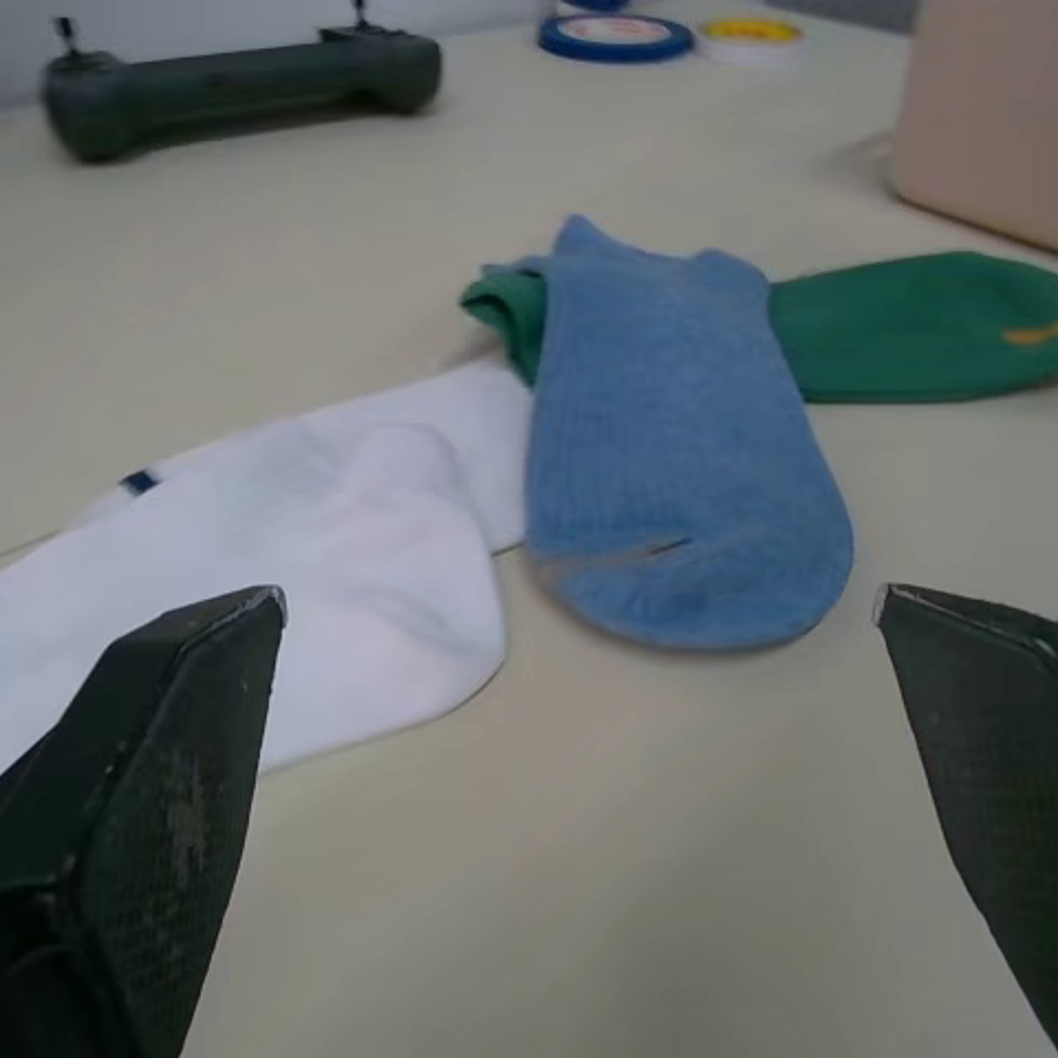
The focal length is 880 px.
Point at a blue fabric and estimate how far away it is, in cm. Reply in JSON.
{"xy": [688, 516], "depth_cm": 22.2}
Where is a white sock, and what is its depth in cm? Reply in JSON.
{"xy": [477, 402], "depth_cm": 27.0}
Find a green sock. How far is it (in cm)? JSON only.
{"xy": [933, 329], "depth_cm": 29.8}
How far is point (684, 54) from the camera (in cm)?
63.9
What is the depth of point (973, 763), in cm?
8.1
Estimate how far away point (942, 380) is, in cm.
27.8
